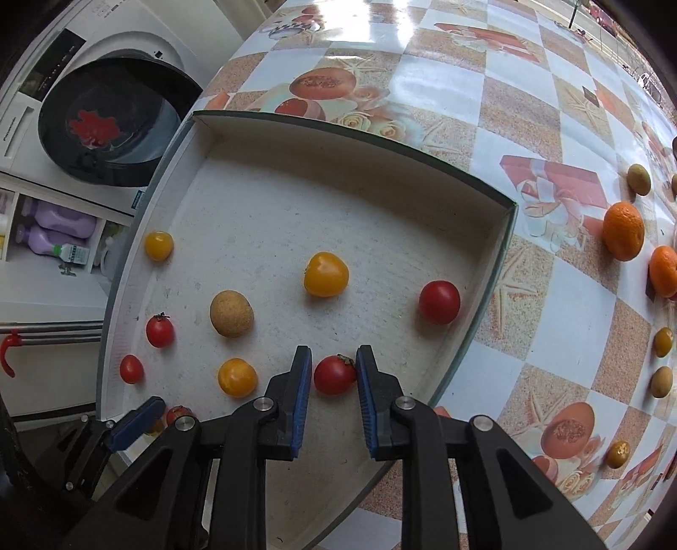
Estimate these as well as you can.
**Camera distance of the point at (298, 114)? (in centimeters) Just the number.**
15.1

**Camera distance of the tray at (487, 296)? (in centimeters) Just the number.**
8.7

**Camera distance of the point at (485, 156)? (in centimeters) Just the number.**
11.9

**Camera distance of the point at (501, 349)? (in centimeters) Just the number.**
11.2

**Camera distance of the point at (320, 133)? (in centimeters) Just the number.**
11.5

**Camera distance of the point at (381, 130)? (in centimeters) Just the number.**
13.6

